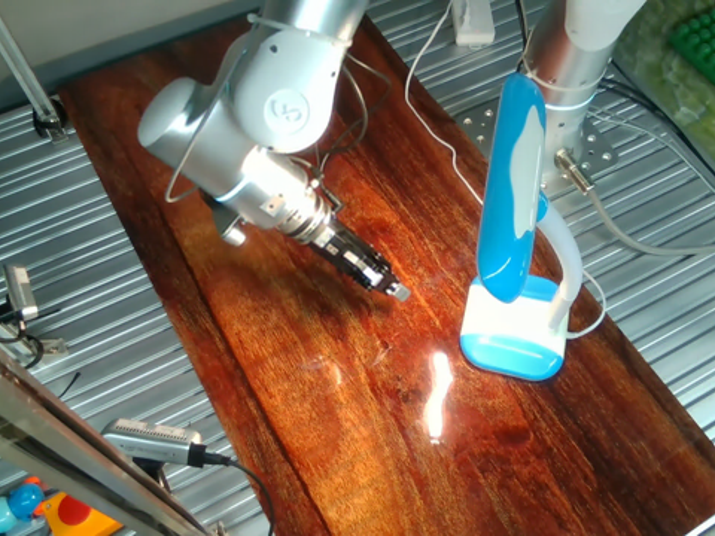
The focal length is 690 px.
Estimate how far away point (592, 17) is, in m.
0.904
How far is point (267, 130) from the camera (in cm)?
68.2
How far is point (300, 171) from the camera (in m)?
0.868
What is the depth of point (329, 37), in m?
0.659
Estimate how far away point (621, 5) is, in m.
0.898
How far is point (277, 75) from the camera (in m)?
0.660
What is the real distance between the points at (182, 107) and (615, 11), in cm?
57.2
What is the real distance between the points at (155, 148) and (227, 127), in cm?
8.7
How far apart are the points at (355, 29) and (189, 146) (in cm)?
23.6
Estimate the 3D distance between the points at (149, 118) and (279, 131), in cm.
16.5
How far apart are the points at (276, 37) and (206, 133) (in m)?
0.163
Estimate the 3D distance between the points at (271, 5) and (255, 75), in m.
0.070
